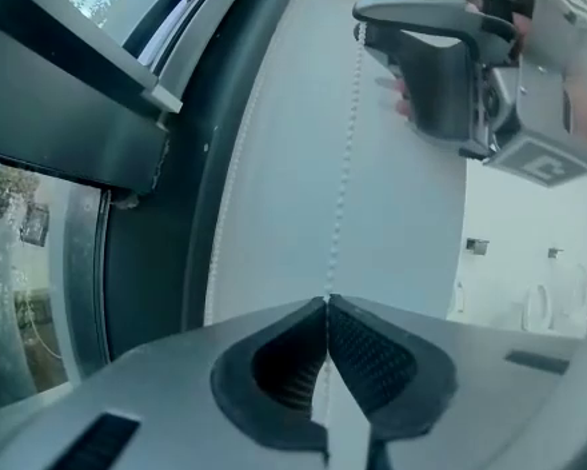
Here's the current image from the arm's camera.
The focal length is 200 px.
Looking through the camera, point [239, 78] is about 15.6 centimeters away.
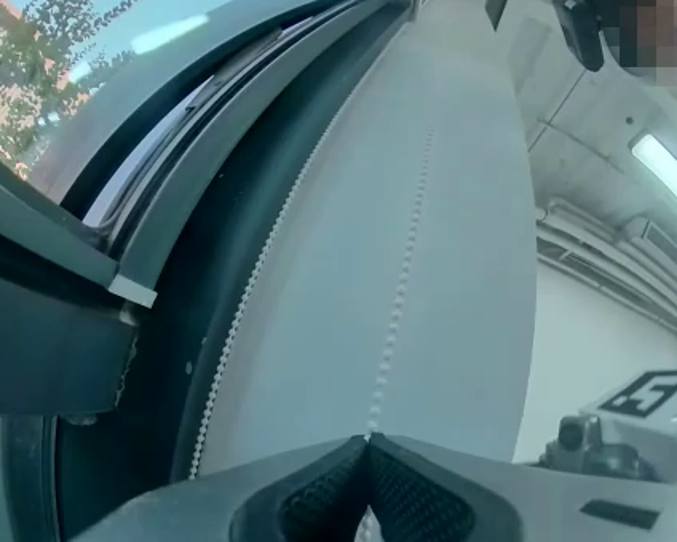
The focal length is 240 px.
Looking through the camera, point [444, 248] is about 18.6 centimeters away.
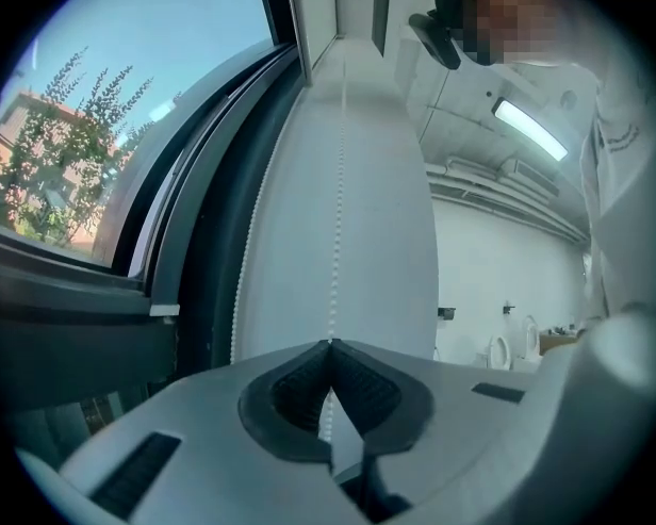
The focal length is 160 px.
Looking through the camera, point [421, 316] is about 14.9 centimeters away.
